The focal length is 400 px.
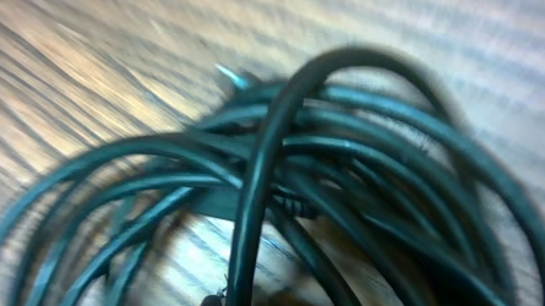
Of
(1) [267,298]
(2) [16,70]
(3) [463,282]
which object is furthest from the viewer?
(2) [16,70]

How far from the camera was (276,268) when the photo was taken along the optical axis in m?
0.11

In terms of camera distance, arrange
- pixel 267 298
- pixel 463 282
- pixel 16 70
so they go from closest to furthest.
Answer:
pixel 463 282 → pixel 267 298 → pixel 16 70

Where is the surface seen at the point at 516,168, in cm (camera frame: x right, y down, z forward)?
(6.3, 0.4, 10.6)

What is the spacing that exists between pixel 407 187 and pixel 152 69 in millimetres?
84

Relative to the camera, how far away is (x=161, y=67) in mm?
126

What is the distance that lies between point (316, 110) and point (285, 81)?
1.5 centimetres

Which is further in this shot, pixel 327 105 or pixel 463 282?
pixel 327 105

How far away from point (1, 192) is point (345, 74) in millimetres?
119

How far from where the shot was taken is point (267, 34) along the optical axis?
0.402 feet

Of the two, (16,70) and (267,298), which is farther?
(16,70)

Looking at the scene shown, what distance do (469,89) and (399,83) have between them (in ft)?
0.06

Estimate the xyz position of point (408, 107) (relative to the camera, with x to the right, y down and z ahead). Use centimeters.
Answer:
(3.6, -1.2, 10.8)

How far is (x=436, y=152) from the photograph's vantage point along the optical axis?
109 mm

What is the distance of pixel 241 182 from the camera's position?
9.2 centimetres

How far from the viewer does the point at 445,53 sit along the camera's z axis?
114 millimetres

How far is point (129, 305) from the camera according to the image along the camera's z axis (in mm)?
114

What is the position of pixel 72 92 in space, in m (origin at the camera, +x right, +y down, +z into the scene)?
(-0.067, -0.020, 0.130)

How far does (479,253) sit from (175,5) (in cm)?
11.3

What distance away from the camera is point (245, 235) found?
0.276ft

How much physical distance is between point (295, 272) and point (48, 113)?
0.317ft

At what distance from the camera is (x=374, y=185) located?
10.4cm
